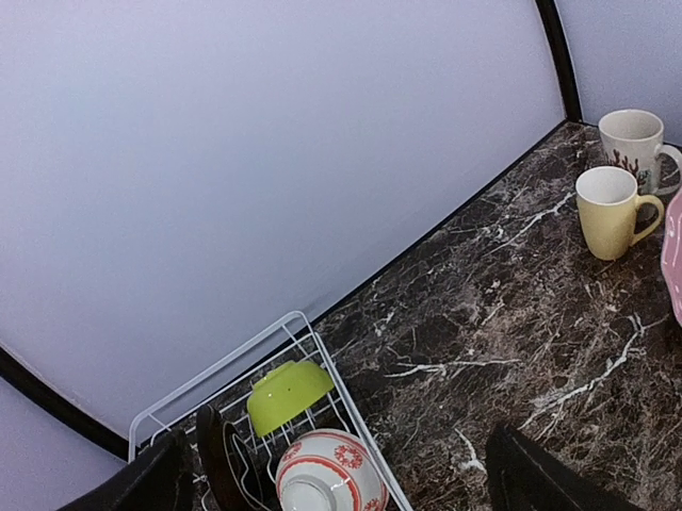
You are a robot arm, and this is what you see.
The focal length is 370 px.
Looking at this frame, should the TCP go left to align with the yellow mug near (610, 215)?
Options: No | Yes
No
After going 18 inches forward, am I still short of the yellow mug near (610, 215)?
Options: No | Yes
No
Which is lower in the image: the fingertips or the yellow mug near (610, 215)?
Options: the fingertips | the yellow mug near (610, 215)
the fingertips
